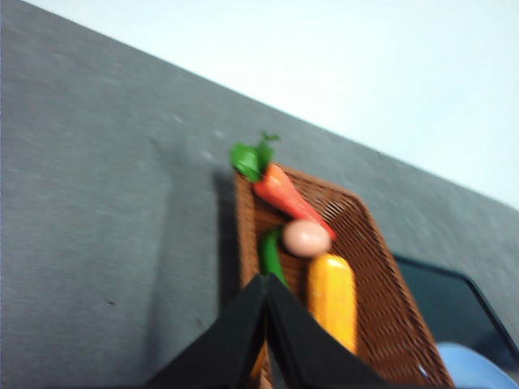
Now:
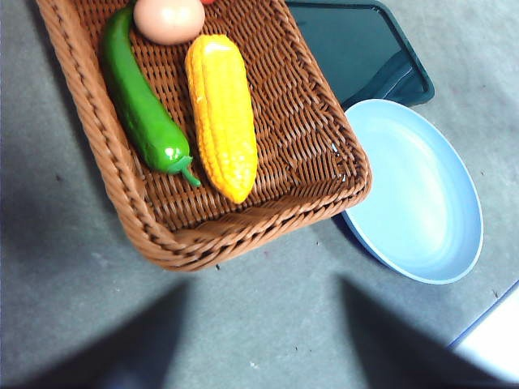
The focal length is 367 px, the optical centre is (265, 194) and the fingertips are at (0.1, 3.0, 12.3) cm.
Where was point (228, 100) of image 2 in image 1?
[340, 300]
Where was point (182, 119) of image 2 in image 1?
[301, 305]
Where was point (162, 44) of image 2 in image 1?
[295, 255]
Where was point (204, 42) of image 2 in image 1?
[327, 258]
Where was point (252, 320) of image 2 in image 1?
out of view
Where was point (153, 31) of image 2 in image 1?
[292, 245]
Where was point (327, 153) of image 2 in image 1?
[416, 376]
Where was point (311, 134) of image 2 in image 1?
[402, 354]
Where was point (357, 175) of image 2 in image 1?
out of view
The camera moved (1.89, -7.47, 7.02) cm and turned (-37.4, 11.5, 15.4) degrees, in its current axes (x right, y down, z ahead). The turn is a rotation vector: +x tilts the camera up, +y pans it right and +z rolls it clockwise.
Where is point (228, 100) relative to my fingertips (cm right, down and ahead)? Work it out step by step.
Match in image 1: (340, 300)
Lens distortion: small
Corrected for the turn = (340, 300) rotated by (37.4, -11.5, -15.4) degrees = (257, 39)
Disparity in y = 39 - 100 = -61 px
Pixels from centre = 39 - 194 = -155 px
Depth = (focal length * move down - pixels from centre * move ahead) / disparity = (367 * (-7.47) - (-155) * 7.02) / (-61) = (-2741.49 - (-1088.1)) / (-61) = -1653.39 / (-61) = 27.1 cm
Right of the camera = (x - centre x) * depth / focal length = (228 - 265) * 27.1 / 367 = -2.7 cm
Down from the camera = (y - centre y) * depth / focal length = (100 - 194) * 27.1 / 367 = -6.9 cm
Offset = (right, down, depth) - fingertips = (-2.7, -6.9, 27.1) - (0.1, 3.0, 12.3) = (-2.8, -9.9, 14.8) cm
Between the fingers? no
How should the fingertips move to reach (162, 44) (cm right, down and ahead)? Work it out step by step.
Match in image 1: (295, 255)
Lens distortion: small
Corrected for the turn = (295, 255) rotated by (37.4, -11.5, -15.4) degrees = (199, 0)
Disparity in y = 0 - 44 = -44 px
Pixels from centre = 0 - 194 = -194 px
Depth = (focal length * move down - pixels from centre * move ahead) / disparity = (367 * (-7.47) - (-194) * 7.02) / (-44) = (-2741.49 - (-1361.88)) / (-44) = -1379.61 / (-44) = 31.4 cm
Right of the camera = (x - centre x) * depth / focal length = (162 - 265) * 31.4 / 367 = -8.8 cm
Down from the camera = (y - centre y) * depth / focal length = (44 - 194) * 31.4 / 367 = -12.8 cm
Offset = (right, down, depth) - fingertips = (-8.8, -12.8, 31.4) - (0.1, 3.0, 12.3) = (-8.9, -15.8, 19.1) cm
Between the fingers? no
